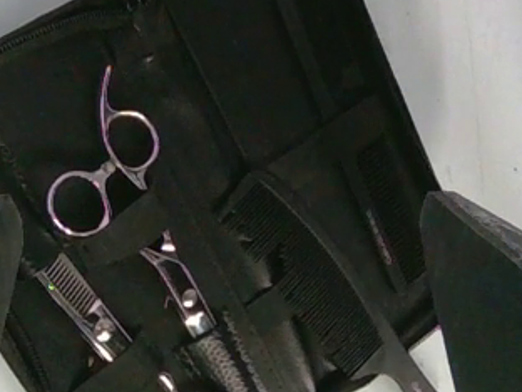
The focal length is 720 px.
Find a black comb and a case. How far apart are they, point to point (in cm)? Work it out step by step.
Black comb: pixel (317, 285), depth ≈ 33.4 cm
Case: pixel (228, 30), depth ≈ 30.8 cm
Gap across the image ≈ 12.2 cm
Depth gap = 33.4 - 30.8 = 2.6 cm
Distance = √(gap across the image² + depth gap²) = √(12.2² + 2.6²) = 12.5 cm
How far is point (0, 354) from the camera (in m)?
0.252
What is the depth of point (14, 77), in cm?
25.8
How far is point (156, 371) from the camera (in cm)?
28.2
